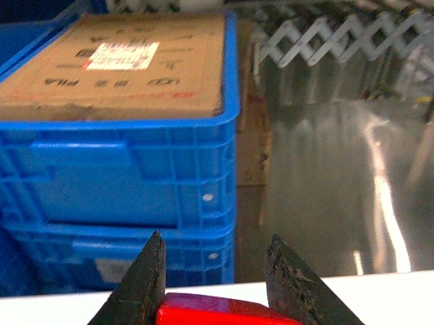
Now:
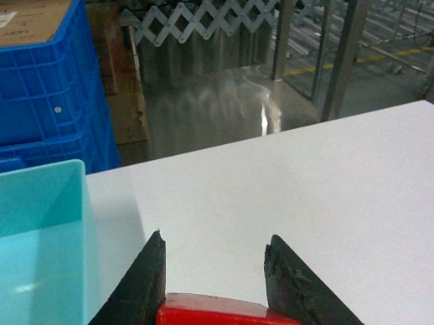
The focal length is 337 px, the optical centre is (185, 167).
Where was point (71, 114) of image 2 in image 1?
[223, 202]
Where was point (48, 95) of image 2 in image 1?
[201, 181]
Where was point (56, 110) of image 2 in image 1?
[205, 197]
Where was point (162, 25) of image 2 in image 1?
[293, 43]
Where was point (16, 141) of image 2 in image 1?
[145, 224]
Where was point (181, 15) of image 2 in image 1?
[317, 33]
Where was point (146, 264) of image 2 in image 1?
on the gripper
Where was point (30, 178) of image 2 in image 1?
out of view
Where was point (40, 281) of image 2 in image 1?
out of view
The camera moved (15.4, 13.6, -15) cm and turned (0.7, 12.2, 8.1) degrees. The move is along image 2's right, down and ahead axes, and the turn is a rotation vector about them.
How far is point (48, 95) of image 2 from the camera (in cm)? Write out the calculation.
Same point in image 1: (201, 181)
Lens distortion: small
With the camera's turn undone = (201, 181) rotated by (-0.7, -12.2, -8.1) degrees = (131, 188)
Shift in y = 188 - 95 = 93 px
Pixels from centre = 188 - 167 = 21 px
Depth = (focal length * move down - pixels from centre * move ahead) / shift = (337 * 13.6 - 21 * (-15)) / 93 = (4583.2 - (-315)) / 93 = 4898.2 / 93 = 52.7 cm
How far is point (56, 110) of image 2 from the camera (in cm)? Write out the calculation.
Same point in image 1: (205, 197)
Lens distortion: small
With the camera's turn undone = (205, 197) rotated by (-0.7, -12.2, -8.1) degrees = (137, 203)
Shift in y = 203 - 110 = 93 px
Pixels from centre = 203 - 167 = 36 px
Depth = (focal length * move down - pixels from centre * move ahead) / shift = (337 * 13.6 - 36 * (-15)) / 93 = (4583.2 - (-540)) / 93 = 5123.2 / 93 = 55.1 cm
